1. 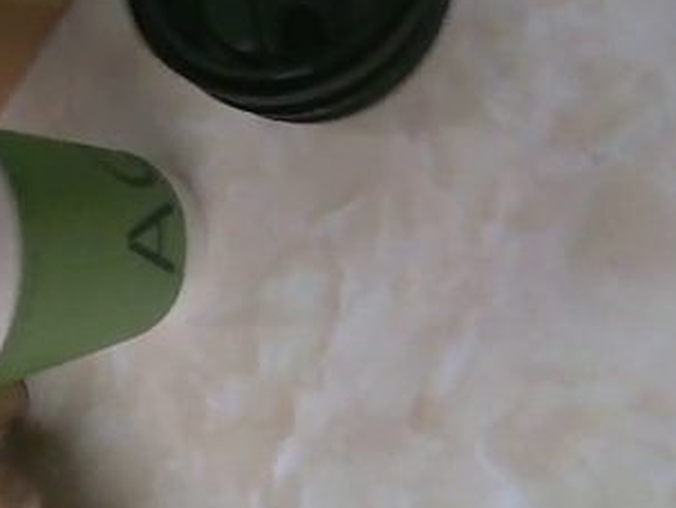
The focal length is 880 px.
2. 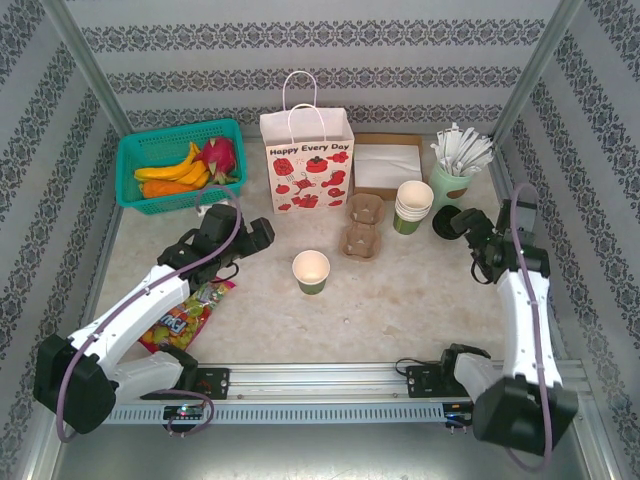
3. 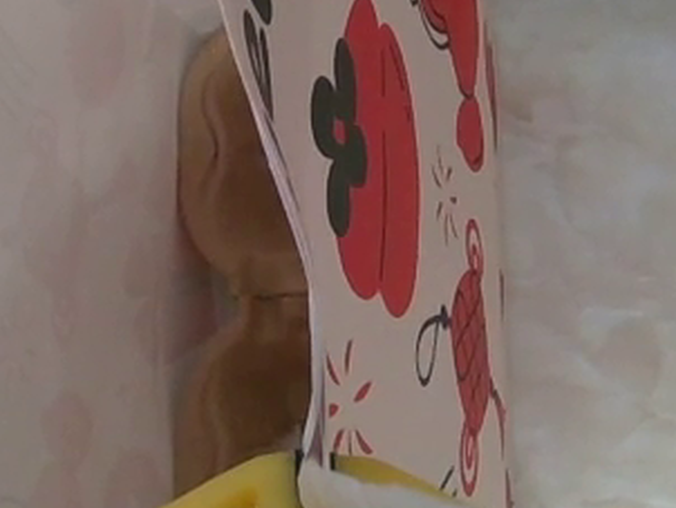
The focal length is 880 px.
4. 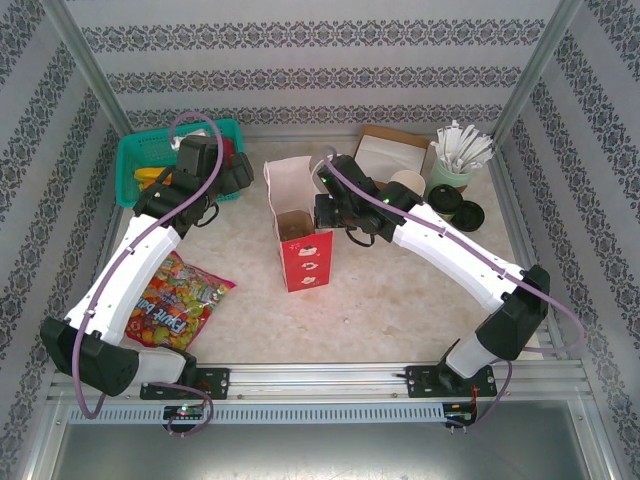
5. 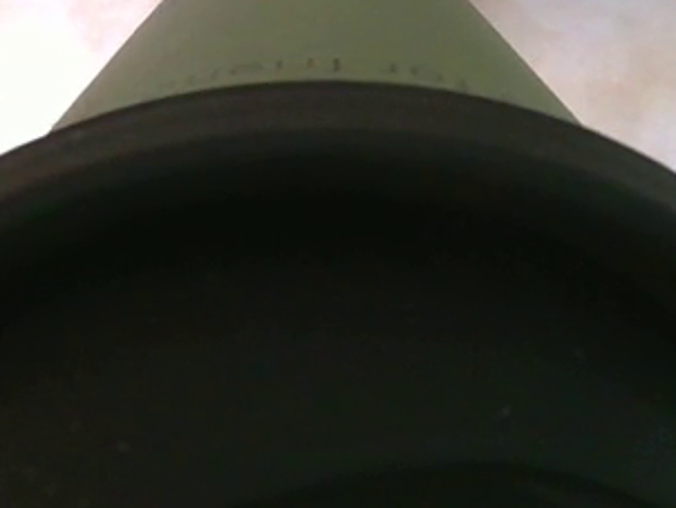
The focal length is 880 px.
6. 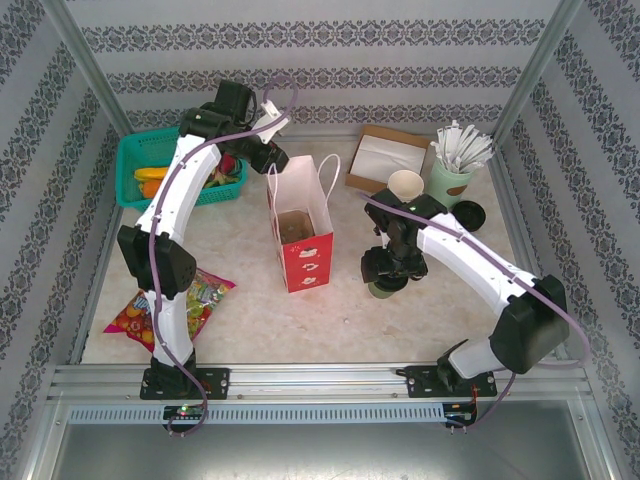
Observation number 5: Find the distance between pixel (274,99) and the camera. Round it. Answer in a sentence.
The distance from the camera to pixel (274,99) is 6 centimeters.
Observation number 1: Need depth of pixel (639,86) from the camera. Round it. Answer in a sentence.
The range from the camera to pixel (639,86) is 24 centimeters.
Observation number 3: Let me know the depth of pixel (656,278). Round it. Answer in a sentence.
The estimated depth of pixel (656,278) from the camera is 32 centimeters.
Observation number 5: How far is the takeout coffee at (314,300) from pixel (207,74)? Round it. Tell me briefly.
Straight-line distance, the takeout coffee at (314,300) to pixel (207,74): 3 centimeters.
